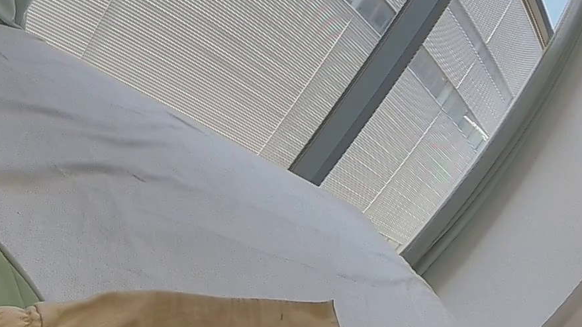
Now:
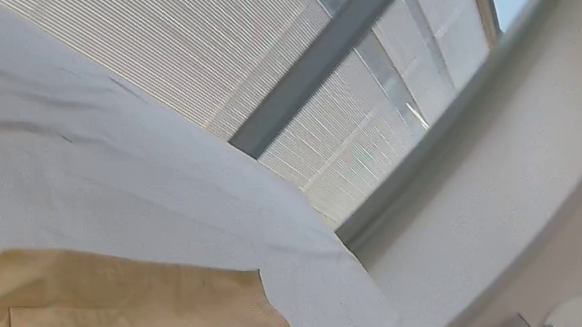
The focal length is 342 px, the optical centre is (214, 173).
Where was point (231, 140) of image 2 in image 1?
[291, 167]
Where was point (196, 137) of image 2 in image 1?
[258, 167]
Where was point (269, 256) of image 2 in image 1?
[340, 286]
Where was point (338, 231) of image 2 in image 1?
[405, 254]
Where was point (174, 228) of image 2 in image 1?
[246, 261]
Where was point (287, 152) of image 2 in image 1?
[347, 176]
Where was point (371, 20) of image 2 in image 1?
[421, 33]
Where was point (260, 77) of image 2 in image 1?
[315, 102]
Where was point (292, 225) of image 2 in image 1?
[359, 250]
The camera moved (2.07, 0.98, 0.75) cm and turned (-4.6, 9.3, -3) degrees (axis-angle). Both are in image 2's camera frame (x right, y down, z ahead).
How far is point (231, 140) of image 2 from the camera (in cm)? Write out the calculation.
In image 1: (291, 167)
Lens distortion: small
With the camera's turn undone = (291, 167) rotated by (4.6, -9.3, 3) degrees = (235, 142)
Disparity in x = 235 - 231 = 4 px, too small to triangulate
Depth by eye ~ 161.5 cm
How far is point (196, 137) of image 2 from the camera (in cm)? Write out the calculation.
In image 1: (258, 167)
Lens distortion: small
With the camera's turn undone = (258, 167) rotated by (4.6, -9.3, 3) degrees = (203, 140)
Disparity in x = 203 - 196 = 7 px, too small to triangulate
Depth by eye ~ 111.2 cm
